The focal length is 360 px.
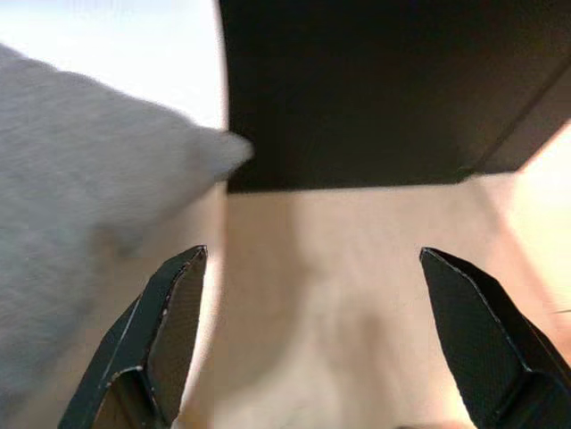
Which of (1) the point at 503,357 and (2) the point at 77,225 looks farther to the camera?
(2) the point at 77,225

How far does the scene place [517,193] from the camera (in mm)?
906

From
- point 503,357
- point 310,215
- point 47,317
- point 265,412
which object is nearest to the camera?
point 503,357

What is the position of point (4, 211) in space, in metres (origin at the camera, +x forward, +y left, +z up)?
(0.113, 0.088, 0.000)

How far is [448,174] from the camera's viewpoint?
33.81 inches

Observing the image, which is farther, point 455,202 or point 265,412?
point 455,202

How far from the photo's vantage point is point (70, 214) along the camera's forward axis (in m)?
0.12

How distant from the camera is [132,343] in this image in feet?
0.23

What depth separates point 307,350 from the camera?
2.044ft

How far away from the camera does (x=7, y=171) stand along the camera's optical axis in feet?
0.40

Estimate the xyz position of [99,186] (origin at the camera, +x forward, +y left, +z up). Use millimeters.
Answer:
(130, 67, 9)

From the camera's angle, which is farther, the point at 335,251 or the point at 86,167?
the point at 335,251

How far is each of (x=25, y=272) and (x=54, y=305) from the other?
13 mm

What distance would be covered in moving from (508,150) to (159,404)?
937 mm

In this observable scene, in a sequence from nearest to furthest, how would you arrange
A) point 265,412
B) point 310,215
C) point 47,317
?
point 47,317
point 265,412
point 310,215

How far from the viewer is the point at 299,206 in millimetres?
838

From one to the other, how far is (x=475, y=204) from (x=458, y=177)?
0.252ft

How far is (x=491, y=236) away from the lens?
824 millimetres

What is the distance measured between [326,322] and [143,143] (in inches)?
22.56

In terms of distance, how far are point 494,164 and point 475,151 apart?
0.292 feet

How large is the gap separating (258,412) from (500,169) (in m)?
0.77

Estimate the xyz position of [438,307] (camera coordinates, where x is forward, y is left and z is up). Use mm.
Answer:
(102, -43, -27)

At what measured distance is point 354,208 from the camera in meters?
0.84
